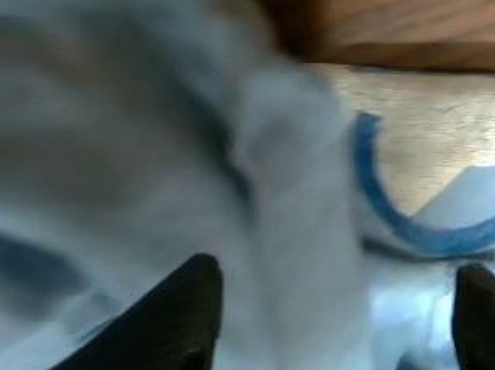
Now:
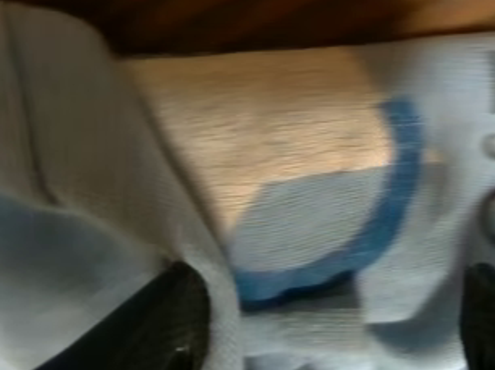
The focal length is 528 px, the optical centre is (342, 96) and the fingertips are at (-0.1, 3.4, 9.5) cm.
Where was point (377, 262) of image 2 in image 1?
out of view
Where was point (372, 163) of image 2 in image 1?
out of view
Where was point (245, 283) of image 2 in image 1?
[425, 237]
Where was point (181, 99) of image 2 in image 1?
[426, 102]
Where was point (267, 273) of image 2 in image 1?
[443, 231]
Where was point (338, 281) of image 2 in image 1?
[487, 243]
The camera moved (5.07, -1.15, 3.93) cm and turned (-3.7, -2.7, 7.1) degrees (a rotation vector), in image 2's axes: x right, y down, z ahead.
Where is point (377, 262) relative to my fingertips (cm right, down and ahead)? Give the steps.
Match in image 1: out of view, so can't triangulate
Depth ≈ 9.9 cm
Right of the camera = (x − centre x) × depth ÷ focal length = (377 − 342) × 9.9 ÷ 528 = 0.7 cm
Down from the camera = (y − centre y) × depth ÷ focal length = (262 − 96) × 9.9 ÷ 528 = 3.1 cm
Offset = (right, down, depth) − fingertips = (0.7, 3.1, 9.9) − (-0.1, 3.4, 9.5) = (0.8, -0.3, 0.4) cm
If I closed now, would that point be between the fingertips? yes
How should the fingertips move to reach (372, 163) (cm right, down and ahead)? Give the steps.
Match in image 1: out of view, so can't triangulate
Depth ≈ 9.0 cm
Right of the camera = (x − centre x) × depth ÷ focal length = (372 − 342) × 9.0 ÷ 528 = 0.5 cm
Down from the camera = (y − centre y) × depth ÷ focal length = (163 − 96) × 9.0 ÷ 528 = 1.1 cm
Offset = (right, down, depth) − fingertips = (0.5, 1.1, 9.0) − (-0.1, 3.4, 9.5) = (0.6, -2.3, -0.5) cm
If I closed now, would that point be between the fingertips? no
